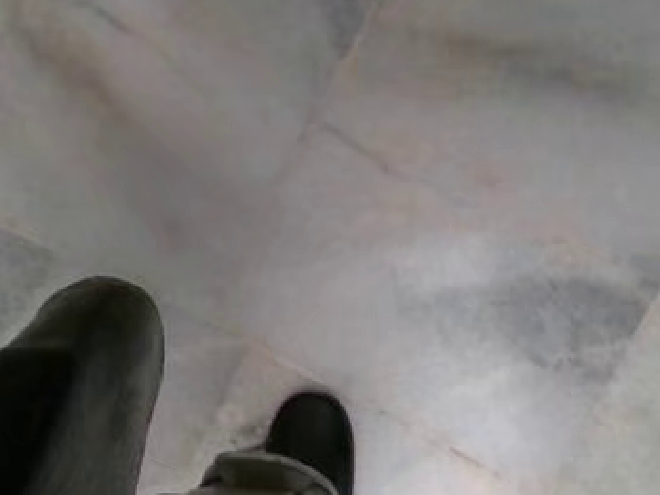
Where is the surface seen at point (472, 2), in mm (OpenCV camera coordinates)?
(120, -205, 650)

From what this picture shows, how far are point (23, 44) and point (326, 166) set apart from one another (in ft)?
0.932

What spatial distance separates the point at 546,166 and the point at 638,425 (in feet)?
0.727

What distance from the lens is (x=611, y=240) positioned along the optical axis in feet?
2.067

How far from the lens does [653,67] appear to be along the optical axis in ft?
2.105

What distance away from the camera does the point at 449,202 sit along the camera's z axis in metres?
0.637

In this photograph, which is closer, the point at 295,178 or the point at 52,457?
the point at 52,457

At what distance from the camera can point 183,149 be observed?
0.651 metres

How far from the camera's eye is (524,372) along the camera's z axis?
62.3 cm

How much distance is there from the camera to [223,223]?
2.113 feet

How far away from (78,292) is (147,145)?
1.897 ft

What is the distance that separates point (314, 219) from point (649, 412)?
31.2 cm

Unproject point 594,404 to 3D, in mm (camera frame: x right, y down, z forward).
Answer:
(214, 127, 619)

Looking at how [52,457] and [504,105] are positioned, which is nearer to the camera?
[52,457]

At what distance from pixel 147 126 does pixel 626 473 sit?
48.6cm

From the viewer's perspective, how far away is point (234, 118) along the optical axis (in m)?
0.651

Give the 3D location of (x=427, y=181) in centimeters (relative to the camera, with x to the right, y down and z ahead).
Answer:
(8.1, -5.4, 64.0)

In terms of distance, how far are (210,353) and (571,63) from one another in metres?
0.384

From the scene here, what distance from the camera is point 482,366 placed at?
2.051ft

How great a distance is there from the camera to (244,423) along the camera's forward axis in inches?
24.77
